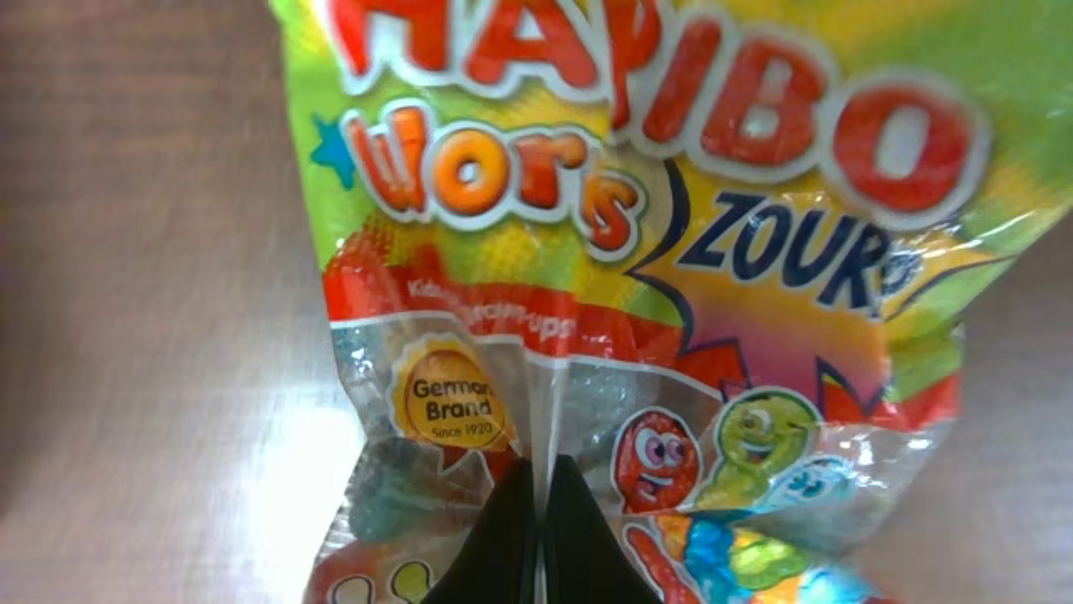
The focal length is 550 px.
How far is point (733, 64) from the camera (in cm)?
10.7
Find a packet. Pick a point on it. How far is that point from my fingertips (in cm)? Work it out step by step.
Where the fingertips would meet: at (530, 498), depth ≈ 9.5 cm
Packet: at (673, 207), depth ≈ 10.6 cm
Forward = object depth - fingertip depth = 10.6 - 9.5 = 1.1 cm
Right of the fingertips ≈ 2.8 cm
Down from the fingertips ≈ -5.3 cm
Distance = sqrt(forward^2 + right^2 + down^2) = sqrt(1.1^2 + 2.8^2 + (-5.3)^2) = 6.1 cm
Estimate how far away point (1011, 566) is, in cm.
13.7
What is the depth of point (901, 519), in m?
0.132
